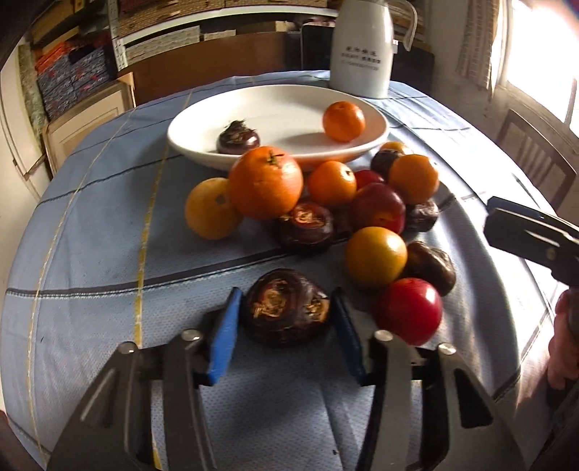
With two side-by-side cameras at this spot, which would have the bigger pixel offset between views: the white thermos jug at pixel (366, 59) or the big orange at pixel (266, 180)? the big orange
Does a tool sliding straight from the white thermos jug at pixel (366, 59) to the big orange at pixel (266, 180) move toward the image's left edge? yes
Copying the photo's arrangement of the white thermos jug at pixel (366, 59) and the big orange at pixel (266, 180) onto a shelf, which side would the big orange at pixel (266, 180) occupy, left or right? left
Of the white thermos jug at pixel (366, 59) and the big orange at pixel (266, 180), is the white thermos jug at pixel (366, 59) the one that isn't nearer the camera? yes
